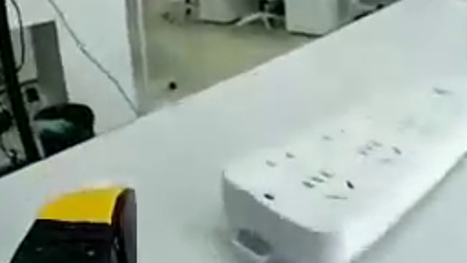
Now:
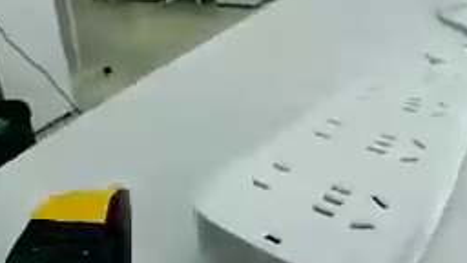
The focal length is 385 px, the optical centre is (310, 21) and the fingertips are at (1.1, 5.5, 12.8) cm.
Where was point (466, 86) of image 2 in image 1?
[461, 114]
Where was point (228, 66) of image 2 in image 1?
[277, 86]
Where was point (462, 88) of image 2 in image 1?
[457, 116]
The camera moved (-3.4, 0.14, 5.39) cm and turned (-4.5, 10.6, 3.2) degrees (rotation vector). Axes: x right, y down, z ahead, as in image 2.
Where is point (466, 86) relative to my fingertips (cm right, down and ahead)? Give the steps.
Match in image 1: (461, 114)
Lens distortion: large, but it has little effect on this depth
Without the rotation = (461, 114) rotated by (4.5, -10.6, -3.2) degrees = (386, 72)
Shift in x = 386 − 466 = -80 px
Pixels from centre = 386 − 310 = 76 px
Depth = (focal length × move right − pixels from centre × move ahead) ÷ shift = (385 × (-3.4) − 76 × 5.39) ÷ (-80) = (-1309 − 409.64) ÷ (-80) = -1718.64 ÷ (-80) = 21.5 cm
Right of the camera ≈ 9.3 cm
Down from the camera ≈ 3.9 cm
Offset = (right, down, depth) − fingertips = (9.3, 3.9, 21.5) − (1.1, 5.5, 12.8) = (8.2, -1.6, 8.7) cm
Between the fingers? no
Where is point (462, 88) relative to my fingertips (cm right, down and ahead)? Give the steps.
Match in image 1: (457, 116)
Lens distortion: large, but it has little effect on this depth
Without the rotation = (457, 116) rotated by (4.5, -10.6, -3.2) degrees = (382, 75)
Shift in x = 382 − 462 = -80 px
Pixels from centre = 382 − 310 = 72 px
Depth = (focal length × move right − pixels from centre × move ahead) ÷ shift = (385 × (-3.4) − 72 × 5.39) ÷ (-80) = (-1309 − 388.08) ÷ (-80) = -1697.08 ÷ (-80) = 21.2 cm
Right of the camera ≈ 9.0 cm
Down from the camera ≈ 4.0 cm
Offset = (right, down, depth) − fingertips = (9.0, 4.0, 21.2) − (1.1, 5.5, 12.8) = (7.9, -1.5, 8.4) cm
Between the fingers? no
